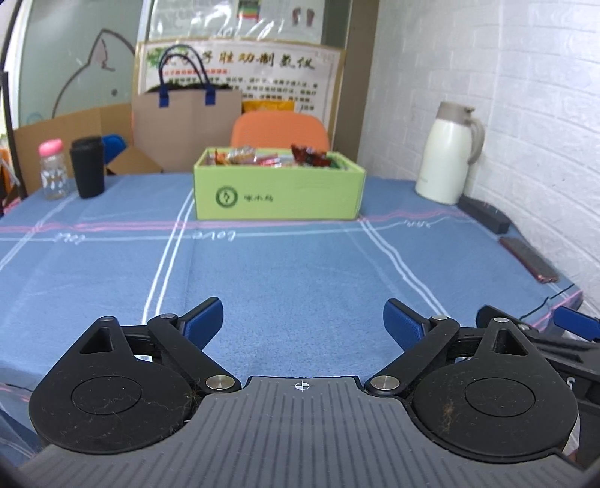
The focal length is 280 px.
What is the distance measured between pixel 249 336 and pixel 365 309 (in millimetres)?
128

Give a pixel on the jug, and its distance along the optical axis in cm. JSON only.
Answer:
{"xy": [446, 154], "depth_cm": 62.1}

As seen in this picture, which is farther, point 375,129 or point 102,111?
point 375,129

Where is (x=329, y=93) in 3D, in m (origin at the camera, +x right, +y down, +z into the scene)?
(0.113, -0.685, 1.214)

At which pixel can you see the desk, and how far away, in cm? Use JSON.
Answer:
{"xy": [281, 270], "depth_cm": 34.5}

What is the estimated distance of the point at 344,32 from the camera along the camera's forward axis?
1.056 metres

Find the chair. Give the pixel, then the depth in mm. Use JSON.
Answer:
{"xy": [279, 130], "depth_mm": 927}

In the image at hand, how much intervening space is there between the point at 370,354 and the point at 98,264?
347 millimetres

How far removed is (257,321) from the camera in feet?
0.866

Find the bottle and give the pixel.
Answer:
(53, 169)

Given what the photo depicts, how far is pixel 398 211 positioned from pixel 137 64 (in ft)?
4.032

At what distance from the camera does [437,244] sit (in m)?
0.454

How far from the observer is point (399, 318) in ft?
0.381

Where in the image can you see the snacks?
[270,163]

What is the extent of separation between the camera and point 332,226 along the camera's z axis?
47.1 cm

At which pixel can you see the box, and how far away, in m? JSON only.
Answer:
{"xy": [278, 195], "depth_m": 0.446}

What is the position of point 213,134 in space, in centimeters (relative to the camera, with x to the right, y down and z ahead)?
(-34.7, -38.5, 95.9)

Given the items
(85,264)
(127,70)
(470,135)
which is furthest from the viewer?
(127,70)

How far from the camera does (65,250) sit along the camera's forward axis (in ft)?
0.993

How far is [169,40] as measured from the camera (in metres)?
0.892

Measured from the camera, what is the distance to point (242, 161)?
1.564ft

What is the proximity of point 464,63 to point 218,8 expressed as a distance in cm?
101.9

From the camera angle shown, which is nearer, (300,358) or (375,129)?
(300,358)
